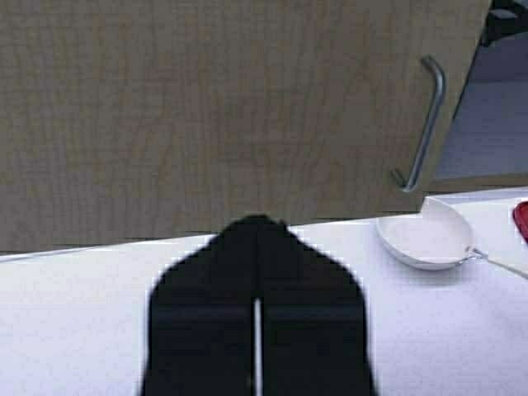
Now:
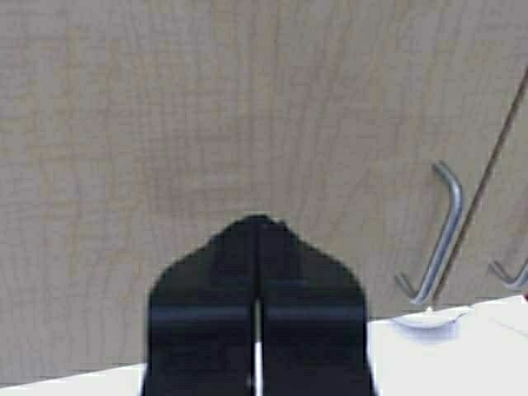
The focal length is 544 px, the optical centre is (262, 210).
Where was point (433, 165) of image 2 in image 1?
[422, 60]
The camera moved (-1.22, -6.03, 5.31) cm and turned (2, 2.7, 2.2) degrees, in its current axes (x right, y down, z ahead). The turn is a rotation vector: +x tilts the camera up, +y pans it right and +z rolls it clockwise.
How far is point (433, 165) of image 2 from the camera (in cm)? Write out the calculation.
In image 1: (422, 60)
Lens distortion: small
Corrected for the turn = (422, 60) rotated by (-2, -2.7, -2.2) degrees = (388, 77)
Parallax in y = 77 - 165 = -88 px
Pixels from centre = 77 - 210 = -133 px
Depth = (focal length × move down - pixels from centre × move ahead) / parallax = (544 × (-6.03) - (-133) × 5.31) / (-88) = (-3280.32 - (-706.23)) / (-88) = -2574.09 / (-88) = 29.3 cm
